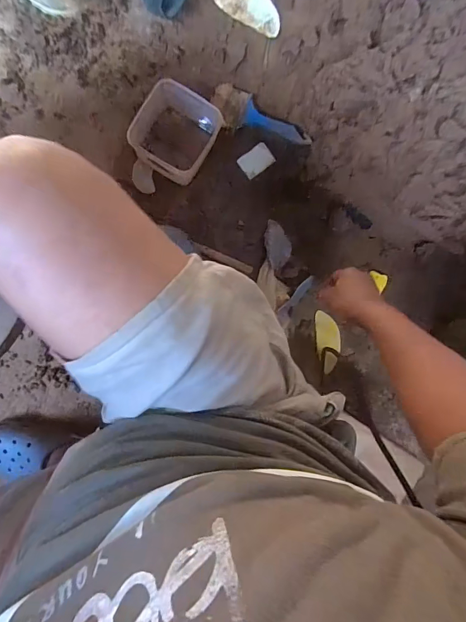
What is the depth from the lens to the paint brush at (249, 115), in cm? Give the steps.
Edge pixels: (211, 97), (310, 145)
Actual size parallel to the image plane ≈ 20.7 cm
Size in pixels = √((310 - 211)² + (145 - 97)²) = 110 px
Focal length ≈ 380 px
Depth = focal length · actual size / size in pixels = 380 · 20.7 / 110 = 71.5 cm
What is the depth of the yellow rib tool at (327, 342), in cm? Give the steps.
Edge pixels: (319, 309), (326, 375)
Actual size parallel to the image plane ≈ 13.3 cm
Size in pixels = √((326 - 319)² + (375 - 309)²) = 66 px
Depth = focal length · actual size / size in pixels = 380 · 13.3 / 66 = 76.6 cm
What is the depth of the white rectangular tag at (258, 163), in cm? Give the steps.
Edge pixels: (241, 170), (269, 150)
Actual size parallel to the image plane ≈ 6.7 cm
Size in pixels = √((269 - 241)² + (170 - 150)²) = 34 px
Depth = focal length · actual size / size in pixels = 380 · 6.7 / 34 = 74.9 cm
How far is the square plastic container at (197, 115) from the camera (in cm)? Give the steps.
Edge pixels: (196, 92), (139, 190)
Actual size parallel to the image plane ≈ 20.8 cm
Size in pixels = √((196 - 139)² + (190 - 92)²) = 113 px
Depth = focal length · actual size / size in pixels = 380 · 20.8 / 113 = 69.9 cm
